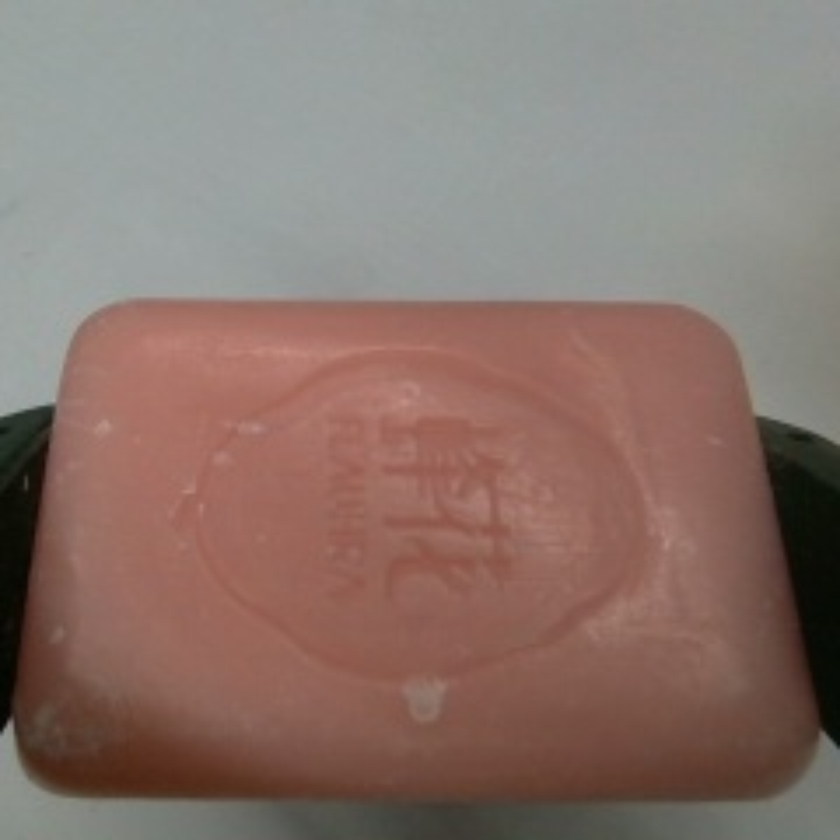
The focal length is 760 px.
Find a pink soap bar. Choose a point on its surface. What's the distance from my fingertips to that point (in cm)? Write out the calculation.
Where the fingertips would meet: at (380, 463), depth: about 11.2 cm
Pink soap bar: at (411, 586), depth: about 7.2 cm
Forward = object depth - fingertip depth = 7.2 - 11.2 = -4.0 cm
Right of the fingertips: about 0.0 cm
Down from the fingertips: about 0.9 cm
Total distance = sqrt(forward^2 + right^2 + down^2) = sqrt((-4.0)^2 + 0.0^2 + 0.9^2) = 4.1 cm
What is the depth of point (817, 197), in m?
0.184
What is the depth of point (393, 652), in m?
0.070
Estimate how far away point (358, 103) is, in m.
0.222
